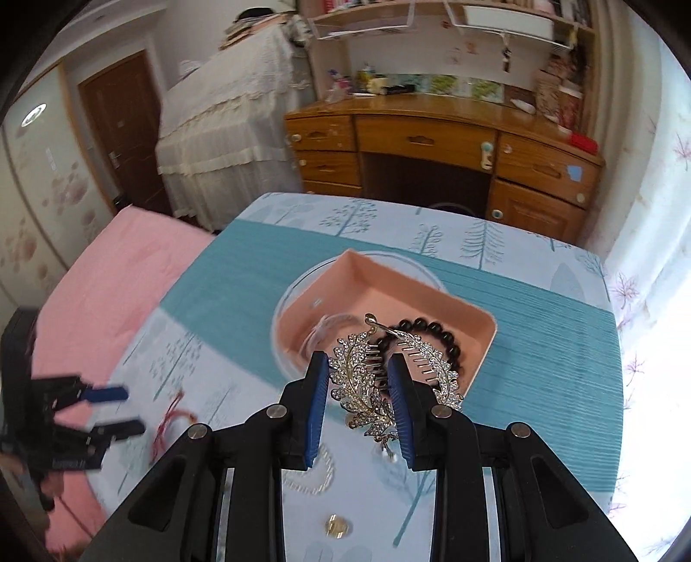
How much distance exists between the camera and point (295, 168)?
1145 millimetres

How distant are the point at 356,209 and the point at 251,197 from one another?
1075 mm

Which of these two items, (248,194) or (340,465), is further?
(248,194)

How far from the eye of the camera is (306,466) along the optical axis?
0.064 metres

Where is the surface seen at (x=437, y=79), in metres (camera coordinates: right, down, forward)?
(0.386, -1.052, 0.917)

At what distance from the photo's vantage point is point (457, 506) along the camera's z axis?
4.2 centimetres

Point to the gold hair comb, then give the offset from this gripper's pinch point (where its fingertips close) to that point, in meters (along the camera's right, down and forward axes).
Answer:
[376, 381], offset (0.008, 0.003, -0.007)

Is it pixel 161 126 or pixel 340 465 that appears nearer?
pixel 340 465

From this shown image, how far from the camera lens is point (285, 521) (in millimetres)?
163

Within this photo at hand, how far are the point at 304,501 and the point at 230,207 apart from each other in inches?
63.56

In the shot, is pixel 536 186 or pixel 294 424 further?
pixel 536 186

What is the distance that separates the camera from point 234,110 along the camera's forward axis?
0.944 m

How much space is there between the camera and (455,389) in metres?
0.125

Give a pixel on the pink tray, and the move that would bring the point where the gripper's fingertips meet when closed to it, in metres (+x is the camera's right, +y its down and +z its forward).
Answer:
(432,298), offset (0.074, -0.035, 0.128)

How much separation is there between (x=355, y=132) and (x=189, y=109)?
129.8 centimetres

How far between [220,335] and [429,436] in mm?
304

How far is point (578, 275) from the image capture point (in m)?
0.285

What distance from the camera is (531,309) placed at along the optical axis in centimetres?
26.6

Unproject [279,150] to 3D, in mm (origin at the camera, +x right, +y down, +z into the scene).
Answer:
(-365, -691, 1074)
